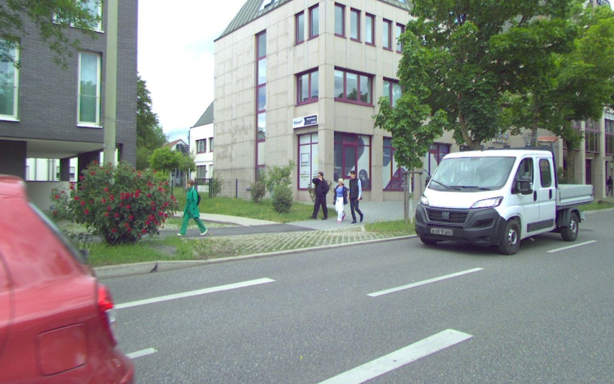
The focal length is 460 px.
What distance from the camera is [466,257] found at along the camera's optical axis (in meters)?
9.17

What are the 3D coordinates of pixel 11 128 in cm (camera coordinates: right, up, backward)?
(-980, 202, -1469)

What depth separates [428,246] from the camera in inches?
411

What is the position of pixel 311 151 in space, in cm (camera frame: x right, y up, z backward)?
(20, 209, -2521)

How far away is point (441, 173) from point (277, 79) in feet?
57.3

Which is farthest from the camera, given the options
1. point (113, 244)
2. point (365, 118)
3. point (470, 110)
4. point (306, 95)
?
point (306, 95)

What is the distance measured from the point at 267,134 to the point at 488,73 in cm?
1344

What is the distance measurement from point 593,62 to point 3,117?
23295mm

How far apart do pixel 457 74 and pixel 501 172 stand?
7920 millimetres

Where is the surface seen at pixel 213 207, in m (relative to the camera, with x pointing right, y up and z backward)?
(-4.56, -0.71, -22.35)

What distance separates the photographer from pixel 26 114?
14982 mm

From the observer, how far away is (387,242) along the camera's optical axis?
426 inches

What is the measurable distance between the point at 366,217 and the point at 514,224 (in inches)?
327

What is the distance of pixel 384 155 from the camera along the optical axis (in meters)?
26.9

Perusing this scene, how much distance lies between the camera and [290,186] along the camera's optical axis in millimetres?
21682

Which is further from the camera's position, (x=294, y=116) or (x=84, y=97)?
(x=294, y=116)

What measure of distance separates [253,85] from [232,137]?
397 centimetres

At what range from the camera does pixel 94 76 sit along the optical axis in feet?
54.9

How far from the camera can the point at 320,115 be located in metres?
24.0

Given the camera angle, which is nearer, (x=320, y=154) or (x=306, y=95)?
(x=320, y=154)

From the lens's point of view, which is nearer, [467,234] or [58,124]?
[467,234]

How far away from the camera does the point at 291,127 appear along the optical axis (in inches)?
1021

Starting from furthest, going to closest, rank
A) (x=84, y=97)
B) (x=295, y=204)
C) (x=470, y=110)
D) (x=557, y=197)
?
(x=295, y=204) > (x=470, y=110) > (x=84, y=97) > (x=557, y=197)
